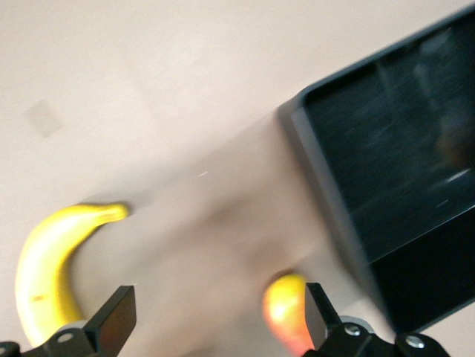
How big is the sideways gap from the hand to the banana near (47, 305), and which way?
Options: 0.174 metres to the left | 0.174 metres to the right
0.174 metres to the left
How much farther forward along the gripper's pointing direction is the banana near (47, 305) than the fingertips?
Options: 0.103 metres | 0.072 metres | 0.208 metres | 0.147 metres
0.103 metres
